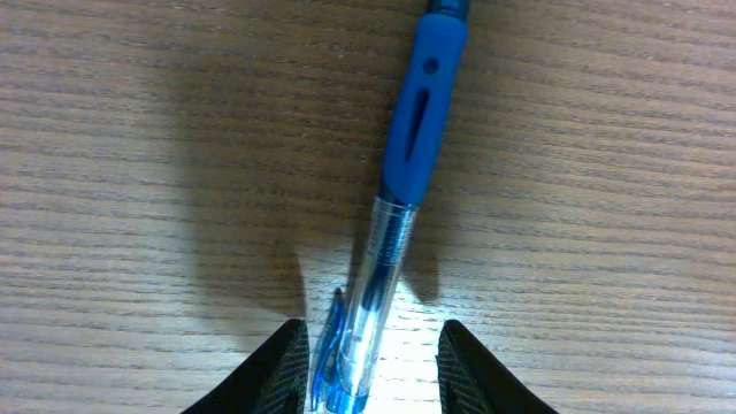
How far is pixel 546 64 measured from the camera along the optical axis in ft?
0.297

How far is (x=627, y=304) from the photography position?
0.113 meters

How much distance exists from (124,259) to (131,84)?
43mm

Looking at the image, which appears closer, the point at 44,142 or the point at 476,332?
the point at 44,142

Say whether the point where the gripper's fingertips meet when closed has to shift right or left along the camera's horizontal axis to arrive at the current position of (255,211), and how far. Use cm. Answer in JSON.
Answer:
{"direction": "left", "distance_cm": 2.8}

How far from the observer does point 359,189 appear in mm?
95

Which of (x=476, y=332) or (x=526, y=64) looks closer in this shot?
(x=526, y=64)

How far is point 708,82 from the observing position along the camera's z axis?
95mm

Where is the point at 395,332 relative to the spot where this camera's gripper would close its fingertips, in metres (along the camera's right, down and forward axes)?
(0.008, 0.002, 0.013)

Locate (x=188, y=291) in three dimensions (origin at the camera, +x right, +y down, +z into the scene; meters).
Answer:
(-0.048, 0.022, 0.098)

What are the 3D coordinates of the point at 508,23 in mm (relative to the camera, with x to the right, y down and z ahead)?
(32, -43, 87)

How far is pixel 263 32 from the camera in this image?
83 mm

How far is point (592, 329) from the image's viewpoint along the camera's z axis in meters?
0.114

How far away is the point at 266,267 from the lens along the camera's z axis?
9.8 cm

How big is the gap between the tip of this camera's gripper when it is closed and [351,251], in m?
0.023

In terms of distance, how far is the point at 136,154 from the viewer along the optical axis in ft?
0.287

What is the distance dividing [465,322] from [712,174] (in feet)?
0.263

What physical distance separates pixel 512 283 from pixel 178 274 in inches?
3.59

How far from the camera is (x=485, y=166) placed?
9.6 centimetres

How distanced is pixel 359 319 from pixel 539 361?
0.201 feet

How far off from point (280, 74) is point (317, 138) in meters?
0.017

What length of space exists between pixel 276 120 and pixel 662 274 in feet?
0.391

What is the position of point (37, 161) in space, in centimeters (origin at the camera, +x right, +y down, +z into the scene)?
(-7.8, -1.1, 8.6)

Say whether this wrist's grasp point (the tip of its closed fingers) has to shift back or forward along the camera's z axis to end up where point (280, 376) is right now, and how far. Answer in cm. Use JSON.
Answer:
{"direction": "back", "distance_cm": 2.6}
